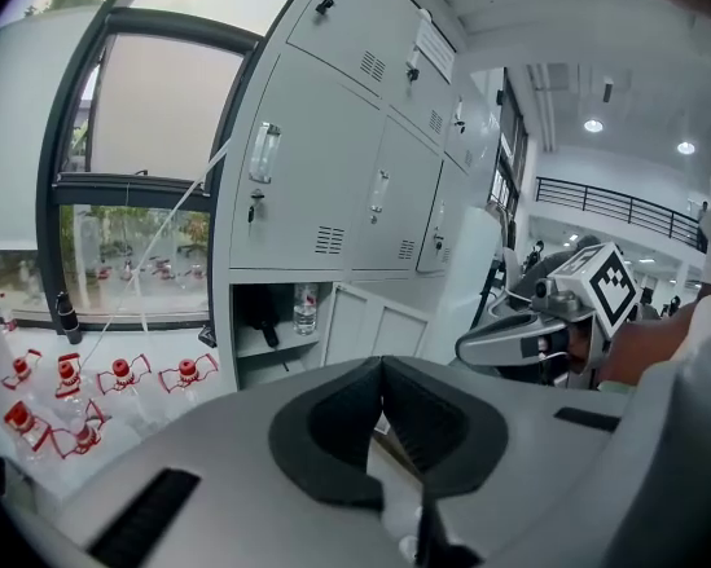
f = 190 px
**Question:** So how far is the umbrella at [266, 313] from the point at [367, 339]?
**Answer:** 33.2cm

**Question:** Could you tell me how far apart the point at [516, 339] and the point at [539, 229] really are?
**Answer:** 639.2cm

**Question:** Need depth of the umbrella at [266, 313] from the camera.
**Answer:** 60.3cm

